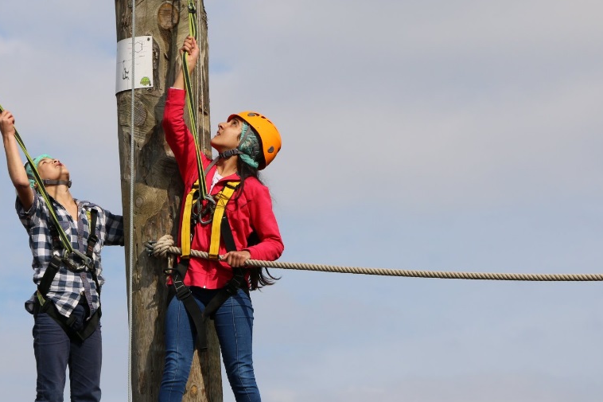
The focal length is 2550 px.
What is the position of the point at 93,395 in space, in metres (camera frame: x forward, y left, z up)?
(11.64, 0.95, -0.89)

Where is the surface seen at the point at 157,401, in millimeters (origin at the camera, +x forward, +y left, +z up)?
(11752, 664, -927)

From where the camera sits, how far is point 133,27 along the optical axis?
12.3 metres

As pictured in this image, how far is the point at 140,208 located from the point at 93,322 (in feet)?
2.29

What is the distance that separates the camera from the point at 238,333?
11475mm

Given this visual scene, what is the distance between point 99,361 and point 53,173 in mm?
1062

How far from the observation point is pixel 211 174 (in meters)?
12.2

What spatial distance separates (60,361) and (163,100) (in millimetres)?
1592

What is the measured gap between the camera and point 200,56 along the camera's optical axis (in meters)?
12.6

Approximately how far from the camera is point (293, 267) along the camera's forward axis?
11882mm

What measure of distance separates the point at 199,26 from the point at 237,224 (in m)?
1.22

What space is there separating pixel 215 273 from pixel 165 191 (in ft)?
2.16

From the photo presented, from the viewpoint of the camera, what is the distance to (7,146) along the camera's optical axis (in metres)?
11.8

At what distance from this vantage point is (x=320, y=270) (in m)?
12.0

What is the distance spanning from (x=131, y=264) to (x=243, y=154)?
75cm

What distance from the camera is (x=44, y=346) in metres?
11.4

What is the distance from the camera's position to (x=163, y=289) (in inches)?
471

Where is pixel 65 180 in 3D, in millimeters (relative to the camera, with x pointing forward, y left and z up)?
(12410, 1151, 101)
